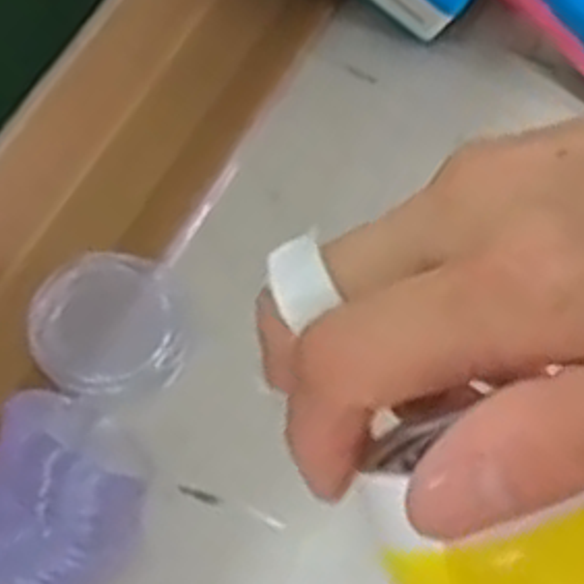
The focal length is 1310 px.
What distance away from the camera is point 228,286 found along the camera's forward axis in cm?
43.6

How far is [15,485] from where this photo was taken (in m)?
0.365

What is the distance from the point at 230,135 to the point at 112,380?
0.322ft

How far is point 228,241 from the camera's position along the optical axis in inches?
17.37

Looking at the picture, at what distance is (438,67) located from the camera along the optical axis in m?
0.471

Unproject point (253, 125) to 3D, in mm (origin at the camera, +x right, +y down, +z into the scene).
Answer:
(-13, -58, 459)

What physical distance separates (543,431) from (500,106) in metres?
0.263

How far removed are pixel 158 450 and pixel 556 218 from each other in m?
0.206

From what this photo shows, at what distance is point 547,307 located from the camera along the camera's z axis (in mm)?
226

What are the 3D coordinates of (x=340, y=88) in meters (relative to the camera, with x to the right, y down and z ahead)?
(0.017, -0.073, 0.467)

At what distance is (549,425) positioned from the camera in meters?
0.220

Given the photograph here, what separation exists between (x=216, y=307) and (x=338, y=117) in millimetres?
84

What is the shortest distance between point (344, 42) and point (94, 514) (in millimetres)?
199

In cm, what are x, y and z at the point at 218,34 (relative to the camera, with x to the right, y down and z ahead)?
(-2.6, -9.0, 46.1)

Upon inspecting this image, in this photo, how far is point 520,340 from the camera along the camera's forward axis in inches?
8.94

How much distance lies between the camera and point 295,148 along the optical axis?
1.503ft

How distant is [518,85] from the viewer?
1.529 ft

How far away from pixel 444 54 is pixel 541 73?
3.6 cm
